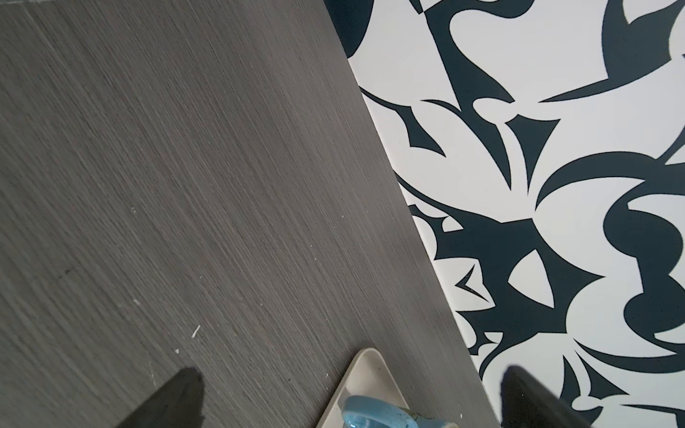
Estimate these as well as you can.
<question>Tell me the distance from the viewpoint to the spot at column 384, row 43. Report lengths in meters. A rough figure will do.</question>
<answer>0.46 meters.</answer>
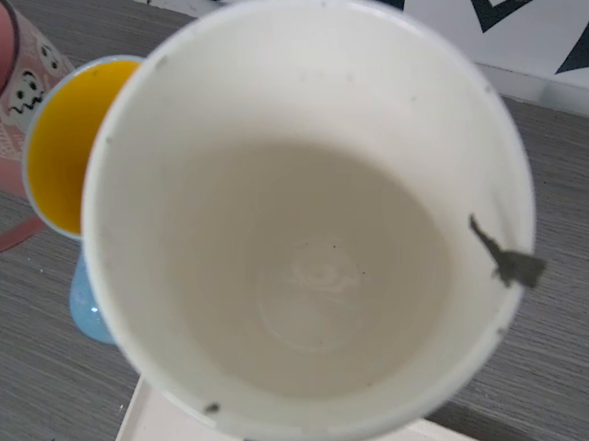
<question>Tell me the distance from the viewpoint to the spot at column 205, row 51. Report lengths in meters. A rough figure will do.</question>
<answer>0.07 meters.</answer>
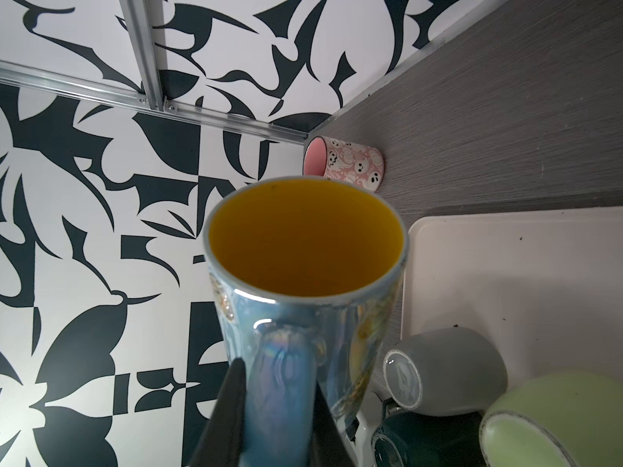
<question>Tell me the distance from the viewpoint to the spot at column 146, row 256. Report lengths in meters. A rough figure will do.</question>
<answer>0.63 meters.</answer>
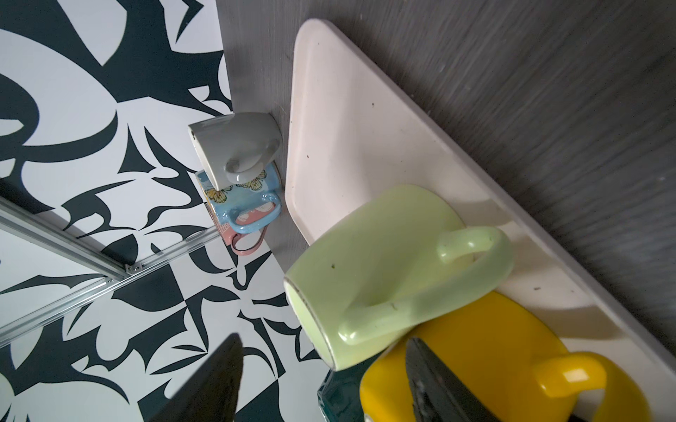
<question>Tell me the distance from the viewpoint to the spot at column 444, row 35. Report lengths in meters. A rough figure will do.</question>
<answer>0.11 meters.</answer>
